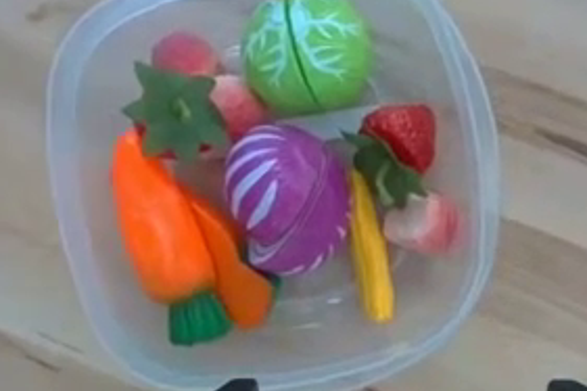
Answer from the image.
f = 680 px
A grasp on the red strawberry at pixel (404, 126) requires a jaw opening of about 1.1 in.
